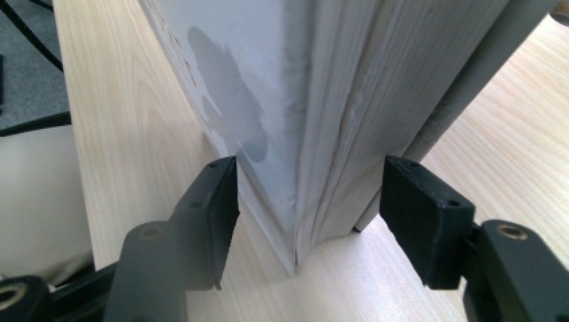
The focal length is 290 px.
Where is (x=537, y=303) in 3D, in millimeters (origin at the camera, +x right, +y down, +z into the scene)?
(41, 23, 47)

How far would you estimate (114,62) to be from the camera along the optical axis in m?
0.305

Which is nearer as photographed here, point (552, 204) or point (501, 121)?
point (552, 204)

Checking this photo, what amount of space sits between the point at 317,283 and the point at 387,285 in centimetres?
4.7

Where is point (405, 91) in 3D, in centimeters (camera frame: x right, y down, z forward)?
(3.8, -2.2, 9.2)

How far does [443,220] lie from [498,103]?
25.4cm

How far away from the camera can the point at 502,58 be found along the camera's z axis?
77 millimetres

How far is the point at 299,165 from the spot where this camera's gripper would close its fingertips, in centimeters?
1.5

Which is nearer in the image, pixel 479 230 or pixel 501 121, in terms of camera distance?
pixel 479 230

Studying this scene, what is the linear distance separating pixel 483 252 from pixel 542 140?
25.0 cm

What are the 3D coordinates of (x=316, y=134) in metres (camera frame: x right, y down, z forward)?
(0.010, -0.008, 0.089)

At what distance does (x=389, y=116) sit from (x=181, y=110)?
21.8 cm

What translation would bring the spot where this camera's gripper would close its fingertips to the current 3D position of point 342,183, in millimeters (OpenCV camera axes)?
(17, 3, 17)

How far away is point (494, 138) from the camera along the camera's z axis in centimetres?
24.4

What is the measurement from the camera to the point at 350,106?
0.285 ft

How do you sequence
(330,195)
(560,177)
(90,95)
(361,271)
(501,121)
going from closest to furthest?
1. (330,195)
2. (361,271)
3. (560,177)
4. (501,121)
5. (90,95)

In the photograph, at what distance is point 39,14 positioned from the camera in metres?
1.420

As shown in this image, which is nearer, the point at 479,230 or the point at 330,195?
the point at 479,230

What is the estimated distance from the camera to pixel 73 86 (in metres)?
0.293

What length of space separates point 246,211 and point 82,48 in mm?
268

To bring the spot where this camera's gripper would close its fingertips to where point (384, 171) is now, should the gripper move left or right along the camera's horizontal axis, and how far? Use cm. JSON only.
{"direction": "right", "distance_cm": 2.5}

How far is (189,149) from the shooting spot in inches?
9.91

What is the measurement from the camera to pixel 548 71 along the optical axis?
0.274 meters

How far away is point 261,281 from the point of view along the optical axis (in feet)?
0.663

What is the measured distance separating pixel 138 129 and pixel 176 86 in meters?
0.055

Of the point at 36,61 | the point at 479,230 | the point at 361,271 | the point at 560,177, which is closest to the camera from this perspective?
the point at 479,230

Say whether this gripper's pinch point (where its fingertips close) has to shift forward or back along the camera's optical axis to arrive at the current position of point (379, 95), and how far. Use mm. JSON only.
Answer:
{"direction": "back", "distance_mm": 24}
